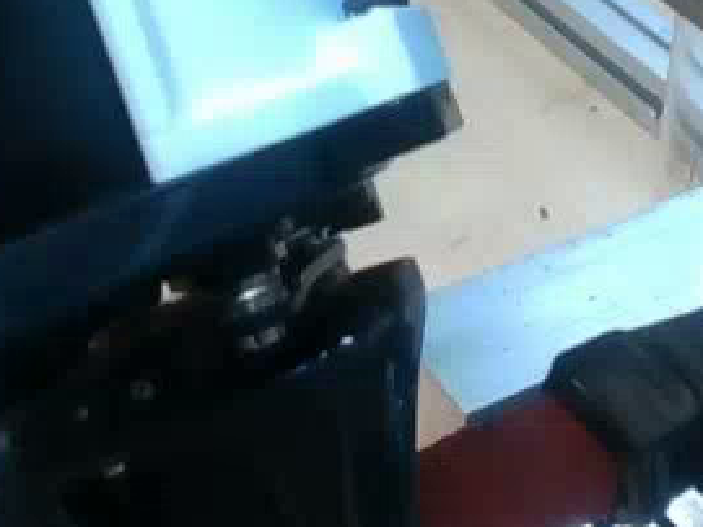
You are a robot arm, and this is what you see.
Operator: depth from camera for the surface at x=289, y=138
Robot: Looks like 183 millimetres.
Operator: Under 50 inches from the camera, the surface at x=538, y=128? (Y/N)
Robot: Y
